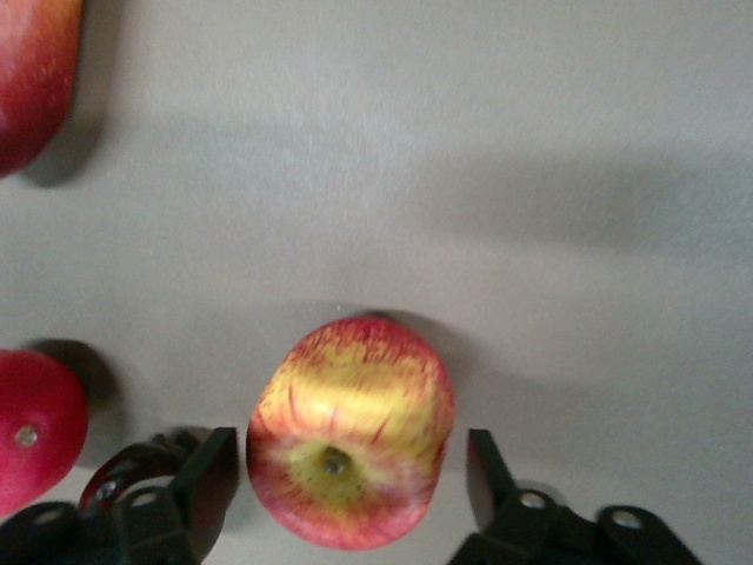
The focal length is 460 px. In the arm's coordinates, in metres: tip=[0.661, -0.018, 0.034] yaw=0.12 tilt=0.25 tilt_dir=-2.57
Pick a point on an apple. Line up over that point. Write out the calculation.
Apple: at (350, 429)
Going straight down, the gripper lands at: (351, 460)
Offset right in the image ~ 0.008 m
Offset up in the image ~ 0.026 m
Image right, in the arm's axes = (cos(yaw), sin(yaw)) = (cos(0.12), sin(0.12)) = (0.993, 0.120)
Image up, in the arm's axes = (-sin(yaw), cos(yaw)) = (-0.120, 0.993)
Move = offset right * image right + offset up * image up = 0.008 * (0.993, 0.120) + 0.026 * (-0.120, 0.993) = (0.005, 0.027) m
New position = tip + move = (0.661, -0.018) + (0.005, 0.027) = (0.666, 0.009) m
Distance to move = sqrt(0.005**2 + 0.027**2) = 0.027 m
Lined up to begin with (within 0.02 m)? 0.027 >= 0.02, so no
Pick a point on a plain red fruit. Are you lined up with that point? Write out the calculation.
Plain red fruit: at (30, 429)
Going straight down, the gripper lands at: (351, 460)
Offset right in the image ~ -0.141 m
Offset up in the image ~ -0.001 m
Image right, in the arm's axes = (cos(yaw), sin(yaw)) = (cos(0.12), sin(0.12)) = (0.993, 0.120)
Image up, in the arm's axes = (-sin(yaw), cos(yaw)) = (-0.120, 0.993)
Move = offset right * image right + offset up * image up = -0.141 * (0.993, 0.120) + (-0.001) * (-0.120, 0.993) = (-0.140, -0.018) m
New position = tip + move = (0.661, -0.018) + (-0.140, -0.018) = (0.521, -0.036) m
Distance to move = sqrt((-0.140)**2 + (-0.018)**2) = 0.141 m
Lined up (within 0.02 m)? 0.141 >= 0.02, so no
